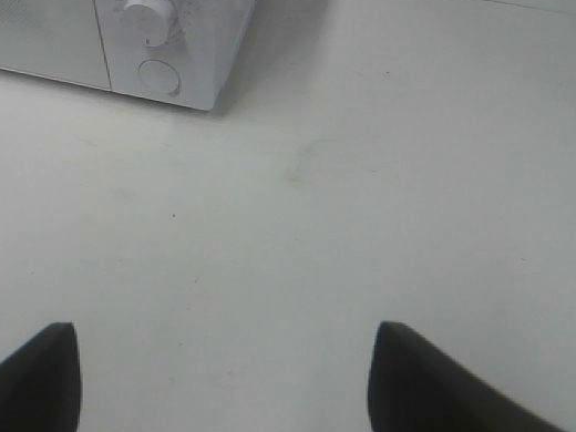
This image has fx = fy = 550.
Q1. Say how far the tool tip is from the knob seen at (150,8). Tell me briefly.
A1. Something like 32.2 cm.

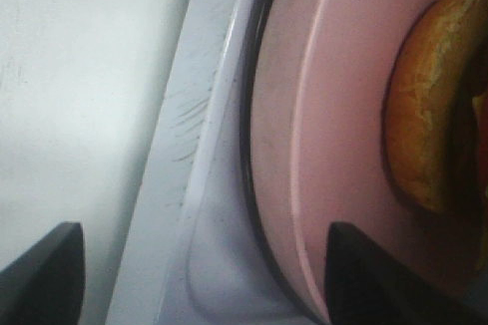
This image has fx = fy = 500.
Q2. Say how far the tool tip is from the pink plate seen at (259,87). Tell me briefly.
A2. Something like 5.5 cm.

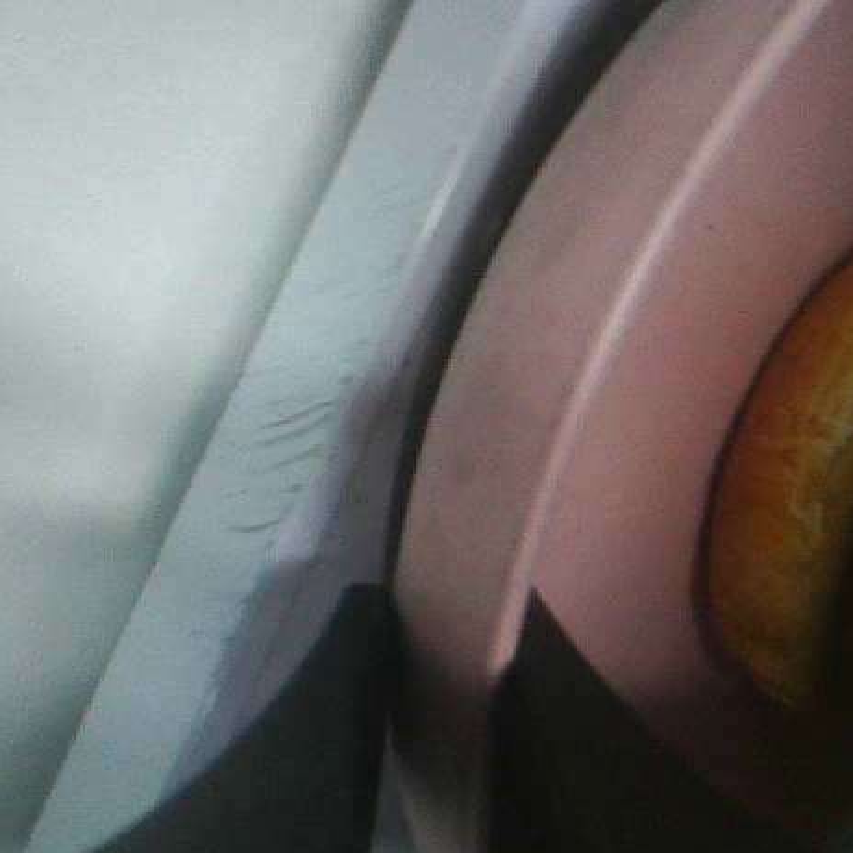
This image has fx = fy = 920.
Q3. Say how far the tool tip is from the burger seen at (835,445). Tell me briefly.
A3. Something like 9.2 cm.

